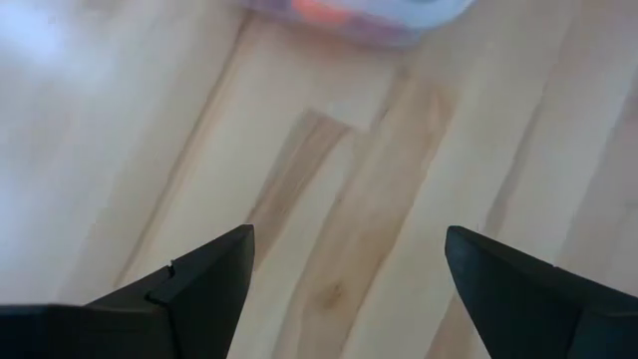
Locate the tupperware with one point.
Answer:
(360, 18)

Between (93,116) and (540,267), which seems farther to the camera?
(93,116)

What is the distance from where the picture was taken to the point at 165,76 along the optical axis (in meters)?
0.21

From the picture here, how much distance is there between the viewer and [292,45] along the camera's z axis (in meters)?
0.21

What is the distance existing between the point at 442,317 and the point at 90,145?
0.25 meters

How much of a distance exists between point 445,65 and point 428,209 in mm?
92

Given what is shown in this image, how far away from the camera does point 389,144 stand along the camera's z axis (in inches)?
7.93

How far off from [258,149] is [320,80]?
2.31 inches

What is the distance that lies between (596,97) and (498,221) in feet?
0.33

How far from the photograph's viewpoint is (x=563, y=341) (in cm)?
6.1

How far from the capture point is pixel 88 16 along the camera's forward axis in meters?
0.21

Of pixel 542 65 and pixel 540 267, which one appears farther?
pixel 542 65

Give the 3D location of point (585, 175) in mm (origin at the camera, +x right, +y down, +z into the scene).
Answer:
(163, -6, 198)

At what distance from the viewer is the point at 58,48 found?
21.0 centimetres

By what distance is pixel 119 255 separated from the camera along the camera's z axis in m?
0.20

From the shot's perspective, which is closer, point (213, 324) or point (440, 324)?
point (213, 324)

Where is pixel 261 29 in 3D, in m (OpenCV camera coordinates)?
(-0.039, -0.100, 0.208)

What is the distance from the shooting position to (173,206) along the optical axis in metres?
0.20
